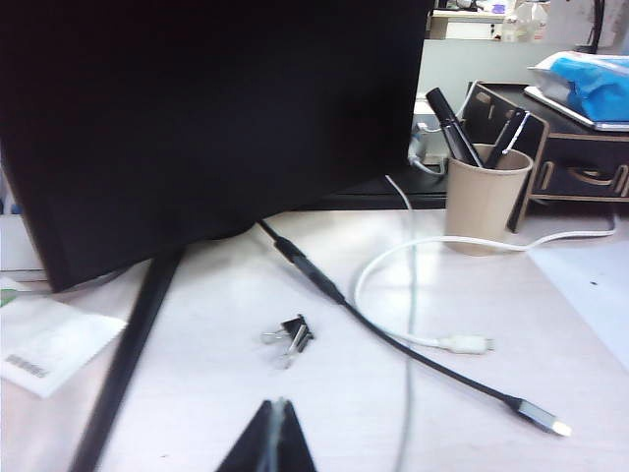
> Which direction, left or right, aligns the end effector with the tan paper cup at x=482, y=194?
Right.
> What's the approach-axis offset to the tan paper cup at x=482, y=194 from the fingertips? I need it in inches.
12.2 in.
